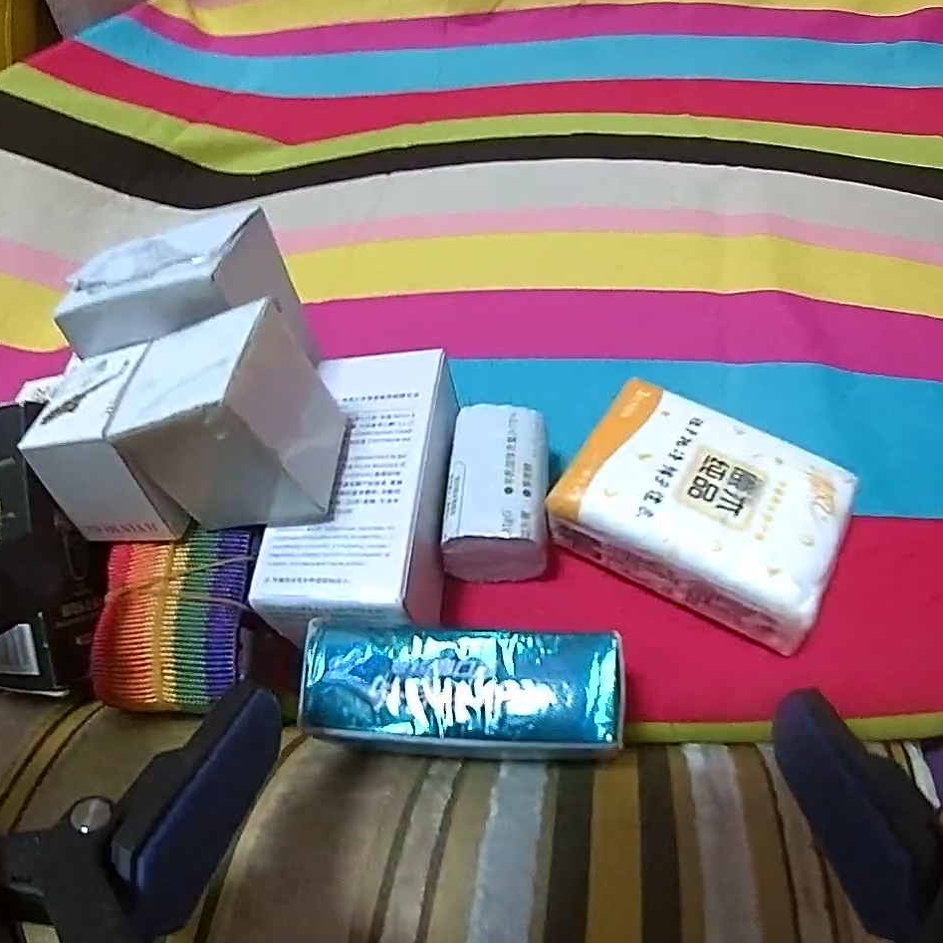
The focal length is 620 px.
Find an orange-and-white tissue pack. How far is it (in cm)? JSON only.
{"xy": [705, 512], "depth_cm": 14.6}
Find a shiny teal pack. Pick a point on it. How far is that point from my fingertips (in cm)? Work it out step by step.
Where the fingertips would meet: at (534, 682), depth ≈ 12.9 cm
Shiny teal pack: at (465, 681), depth ≈ 12.1 cm
Forward = object depth - fingertip depth = 12.1 - 12.9 = -0.8 cm
Right of the fingertips ≈ -1.4 cm
Down from the fingertips ≈ -0.2 cm
Total distance = sqrt(forward^2 + right^2 + down^2) = sqrt((-0.8)^2 + (-1.4)^2 + (-0.2)^2) = 1.6 cm
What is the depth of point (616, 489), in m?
0.152
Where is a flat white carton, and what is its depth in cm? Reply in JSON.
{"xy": [360, 487], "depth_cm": 15.1}
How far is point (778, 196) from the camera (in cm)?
27.5
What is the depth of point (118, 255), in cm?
13.8
